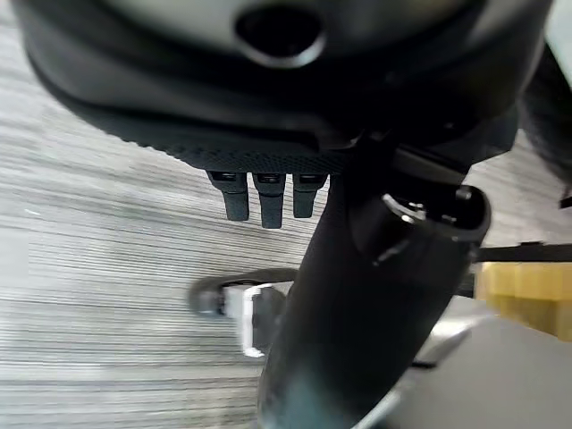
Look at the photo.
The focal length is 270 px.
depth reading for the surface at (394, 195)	2.4 inches
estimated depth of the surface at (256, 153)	2.8 inches
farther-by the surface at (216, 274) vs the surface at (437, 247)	14.7 inches
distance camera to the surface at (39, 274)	14.3 inches
